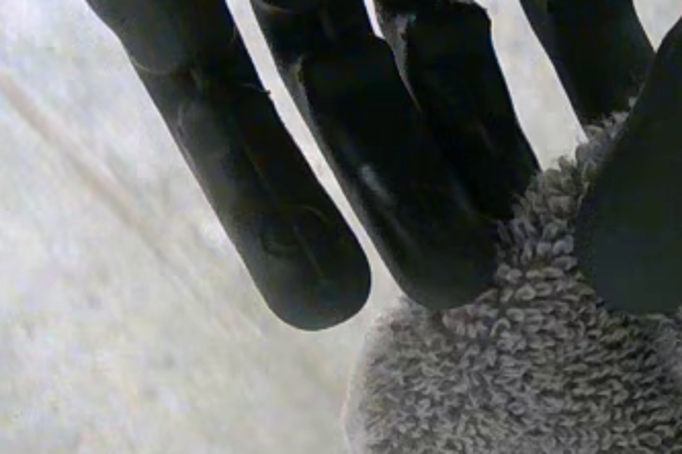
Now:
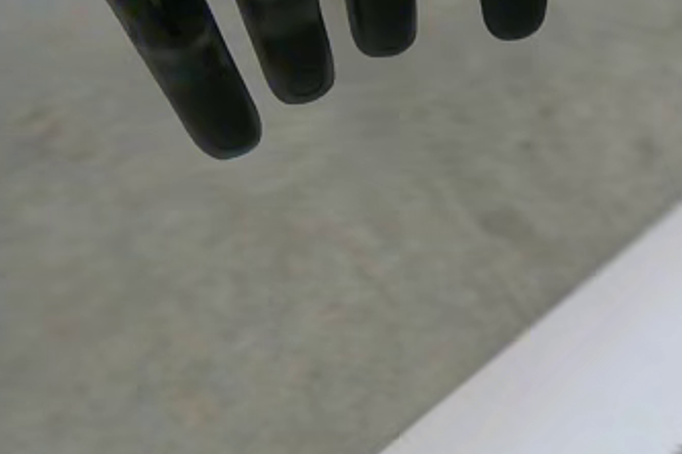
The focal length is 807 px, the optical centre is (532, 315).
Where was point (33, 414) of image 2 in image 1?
out of view
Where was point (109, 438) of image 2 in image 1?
out of view
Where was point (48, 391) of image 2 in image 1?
out of view
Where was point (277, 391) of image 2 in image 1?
out of view
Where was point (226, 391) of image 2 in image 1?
out of view
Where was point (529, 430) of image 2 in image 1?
out of view
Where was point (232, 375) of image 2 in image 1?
out of view
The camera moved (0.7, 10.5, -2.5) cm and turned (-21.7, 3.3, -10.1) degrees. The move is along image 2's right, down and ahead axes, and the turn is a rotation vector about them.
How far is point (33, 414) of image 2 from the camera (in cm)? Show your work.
In image 1: out of view, so can't triangulate
Depth ≈ 68.6 cm
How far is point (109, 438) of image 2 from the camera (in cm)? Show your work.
In image 1: out of view, so can't triangulate
Depth ≈ 70.9 cm
